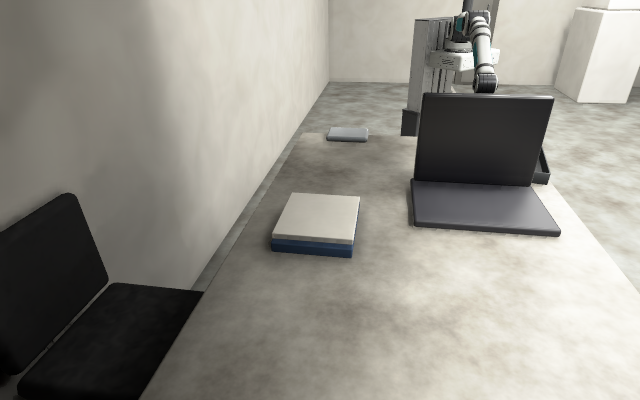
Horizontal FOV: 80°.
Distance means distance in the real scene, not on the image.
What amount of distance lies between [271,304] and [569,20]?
7.225m

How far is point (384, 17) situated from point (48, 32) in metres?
6.157

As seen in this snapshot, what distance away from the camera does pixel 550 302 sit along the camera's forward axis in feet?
3.082

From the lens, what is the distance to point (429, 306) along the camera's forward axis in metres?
0.935

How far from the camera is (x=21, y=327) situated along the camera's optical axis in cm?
111.3

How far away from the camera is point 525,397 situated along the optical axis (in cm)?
72.6

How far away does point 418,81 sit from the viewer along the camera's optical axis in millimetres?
2089

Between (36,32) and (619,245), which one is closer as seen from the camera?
(36,32)

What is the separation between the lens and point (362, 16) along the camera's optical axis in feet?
21.385

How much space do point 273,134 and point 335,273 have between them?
9.487ft

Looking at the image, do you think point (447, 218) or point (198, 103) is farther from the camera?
point (198, 103)

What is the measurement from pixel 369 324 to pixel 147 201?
4.325ft

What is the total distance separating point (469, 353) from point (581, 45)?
632.9 centimetres

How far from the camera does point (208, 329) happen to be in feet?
2.904

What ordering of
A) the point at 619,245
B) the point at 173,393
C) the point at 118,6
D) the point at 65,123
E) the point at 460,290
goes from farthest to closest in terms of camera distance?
the point at 619,245
the point at 118,6
the point at 65,123
the point at 460,290
the point at 173,393

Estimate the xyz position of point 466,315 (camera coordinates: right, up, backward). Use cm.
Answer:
(34.7, -27.3, -90.8)

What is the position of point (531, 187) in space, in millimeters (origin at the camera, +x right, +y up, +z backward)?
(774, 46, -1405)

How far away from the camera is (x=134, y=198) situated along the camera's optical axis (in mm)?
1694

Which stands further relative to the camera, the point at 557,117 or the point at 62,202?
the point at 557,117

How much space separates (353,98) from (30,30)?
204.07 inches

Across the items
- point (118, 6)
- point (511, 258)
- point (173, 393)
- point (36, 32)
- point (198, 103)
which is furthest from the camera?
point (198, 103)

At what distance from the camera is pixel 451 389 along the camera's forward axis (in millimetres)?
743

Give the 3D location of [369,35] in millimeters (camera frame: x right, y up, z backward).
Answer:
(857, 2849, -6643)
